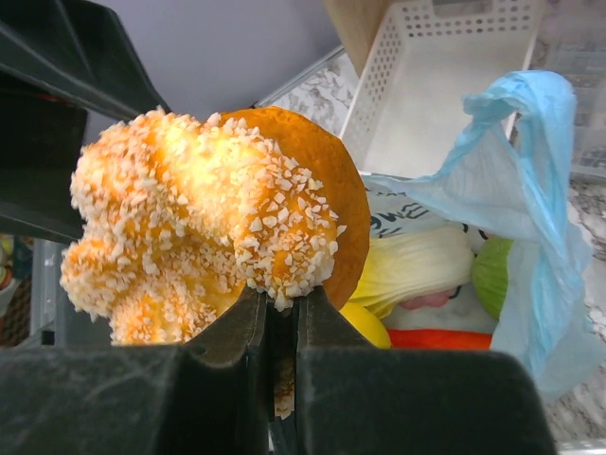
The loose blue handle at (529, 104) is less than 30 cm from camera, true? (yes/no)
yes
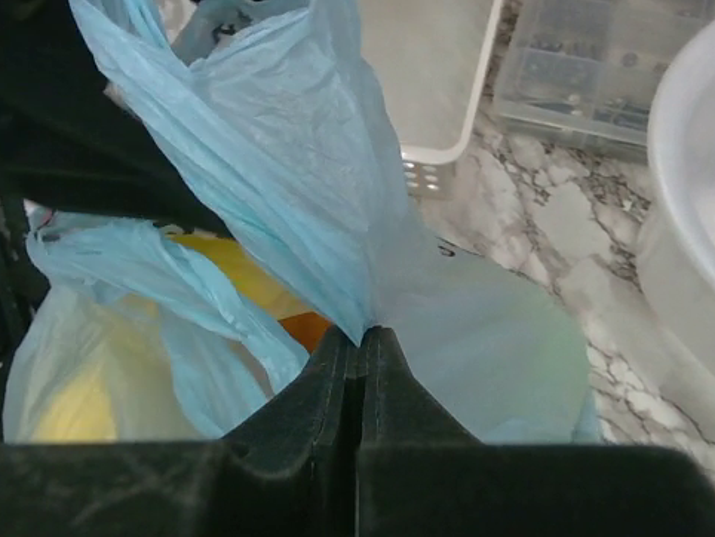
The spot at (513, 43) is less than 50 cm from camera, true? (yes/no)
yes
